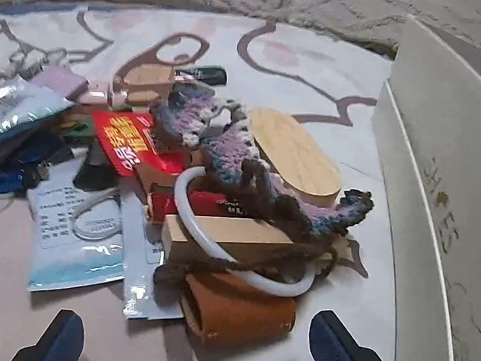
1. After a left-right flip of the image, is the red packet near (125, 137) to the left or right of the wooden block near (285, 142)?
right
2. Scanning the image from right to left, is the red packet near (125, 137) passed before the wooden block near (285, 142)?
no
